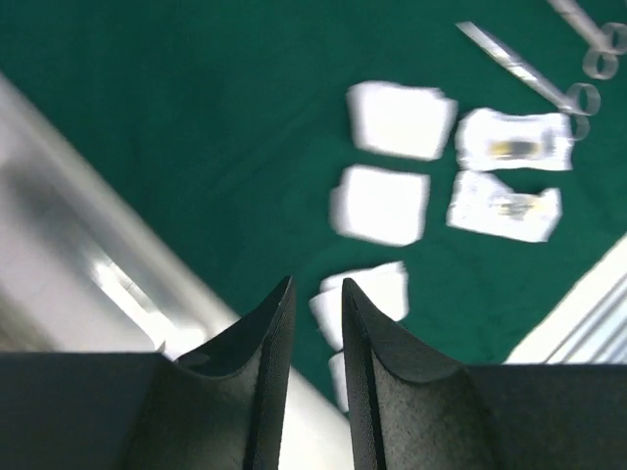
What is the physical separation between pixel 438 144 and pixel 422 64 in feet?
0.214

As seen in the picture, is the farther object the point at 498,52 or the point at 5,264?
the point at 498,52

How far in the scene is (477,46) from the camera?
12.34 inches

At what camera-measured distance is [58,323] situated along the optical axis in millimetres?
253

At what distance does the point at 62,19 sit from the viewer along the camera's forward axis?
231 mm

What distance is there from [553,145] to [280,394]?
345mm

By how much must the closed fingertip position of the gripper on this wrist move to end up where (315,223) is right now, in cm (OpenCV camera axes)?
(-0.2, -3.1, 14.4)

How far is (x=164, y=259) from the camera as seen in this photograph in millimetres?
266

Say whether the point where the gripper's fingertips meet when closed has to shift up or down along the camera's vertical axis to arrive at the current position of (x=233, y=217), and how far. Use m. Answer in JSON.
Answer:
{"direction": "up", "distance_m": 0.035}

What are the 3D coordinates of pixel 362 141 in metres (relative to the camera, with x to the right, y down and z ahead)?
(0.031, -0.071, 0.280)

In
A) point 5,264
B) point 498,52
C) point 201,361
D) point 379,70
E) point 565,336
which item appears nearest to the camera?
point 201,361

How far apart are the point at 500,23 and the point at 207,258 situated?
306 mm

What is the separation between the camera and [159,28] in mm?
246

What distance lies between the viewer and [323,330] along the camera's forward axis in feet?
1.003

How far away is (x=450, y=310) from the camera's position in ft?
1.111

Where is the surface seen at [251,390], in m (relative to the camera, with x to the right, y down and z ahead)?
(-0.011, 0.025, 0.061)

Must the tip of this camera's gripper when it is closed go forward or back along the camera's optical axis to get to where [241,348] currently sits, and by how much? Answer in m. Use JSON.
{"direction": "back", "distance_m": 0.067}

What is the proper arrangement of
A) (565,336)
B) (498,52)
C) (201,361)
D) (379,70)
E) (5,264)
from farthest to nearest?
(565,336) > (498,52) > (379,70) > (5,264) > (201,361)

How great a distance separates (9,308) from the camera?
24.3 cm

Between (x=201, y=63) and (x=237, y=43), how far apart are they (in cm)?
2.9

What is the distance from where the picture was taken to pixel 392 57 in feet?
0.963

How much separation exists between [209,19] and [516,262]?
32.6 centimetres

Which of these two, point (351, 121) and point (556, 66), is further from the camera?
point (556, 66)

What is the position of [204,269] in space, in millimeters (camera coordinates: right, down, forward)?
(-83, 23, 274)

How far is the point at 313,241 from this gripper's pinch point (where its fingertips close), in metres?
0.146

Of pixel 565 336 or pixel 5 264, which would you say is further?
pixel 565 336

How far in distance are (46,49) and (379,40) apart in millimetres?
223
